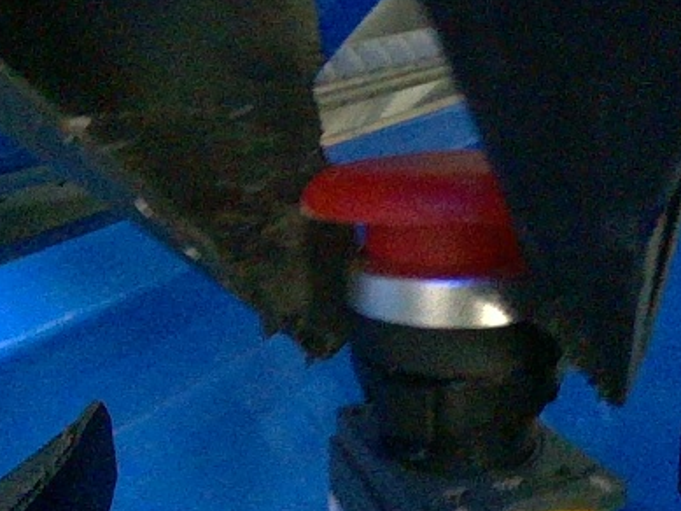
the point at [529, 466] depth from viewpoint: 9.8 cm
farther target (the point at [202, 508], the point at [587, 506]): the point at [202, 508]
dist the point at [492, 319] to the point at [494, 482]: 2.6 cm
